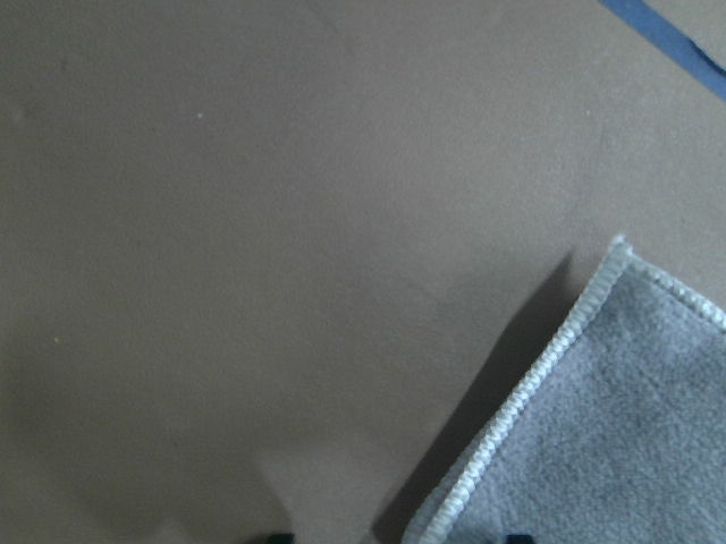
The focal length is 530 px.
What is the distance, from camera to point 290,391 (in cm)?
15.2

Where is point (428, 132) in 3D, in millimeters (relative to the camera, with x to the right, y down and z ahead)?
(20, -44, 161)

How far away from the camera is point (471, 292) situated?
16.1 centimetres

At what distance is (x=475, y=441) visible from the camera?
0.159 meters

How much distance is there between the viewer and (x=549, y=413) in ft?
0.523

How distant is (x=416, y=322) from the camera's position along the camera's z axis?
158 mm

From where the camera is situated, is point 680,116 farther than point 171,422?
Yes

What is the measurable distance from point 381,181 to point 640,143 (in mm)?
87

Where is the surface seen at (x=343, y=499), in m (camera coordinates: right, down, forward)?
(-0.006, 0.065, 0.154)

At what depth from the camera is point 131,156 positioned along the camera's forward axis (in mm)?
147

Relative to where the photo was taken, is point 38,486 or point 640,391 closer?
point 38,486

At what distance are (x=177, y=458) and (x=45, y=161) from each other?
8.9 cm

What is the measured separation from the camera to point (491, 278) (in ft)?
0.533

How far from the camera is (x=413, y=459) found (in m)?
0.157

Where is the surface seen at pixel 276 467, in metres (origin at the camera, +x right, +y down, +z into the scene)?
(-0.025, 0.055, 0.151)

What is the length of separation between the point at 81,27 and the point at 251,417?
0.119 metres

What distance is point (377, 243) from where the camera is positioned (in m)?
0.157

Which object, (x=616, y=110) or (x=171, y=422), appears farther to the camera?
(x=616, y=110)

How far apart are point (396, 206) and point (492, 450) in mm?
78

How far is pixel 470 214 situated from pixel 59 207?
0.384 feet

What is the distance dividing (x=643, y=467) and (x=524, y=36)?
0.139m
